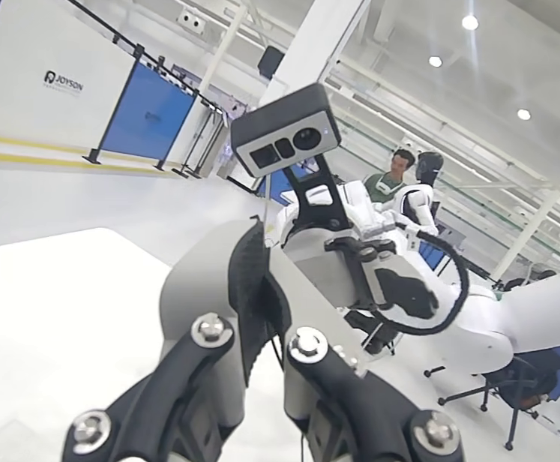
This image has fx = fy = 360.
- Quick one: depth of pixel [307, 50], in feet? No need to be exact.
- 10 ft
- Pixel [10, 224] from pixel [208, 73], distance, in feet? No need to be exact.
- 13 ft
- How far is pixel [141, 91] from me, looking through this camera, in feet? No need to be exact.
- 11 ft
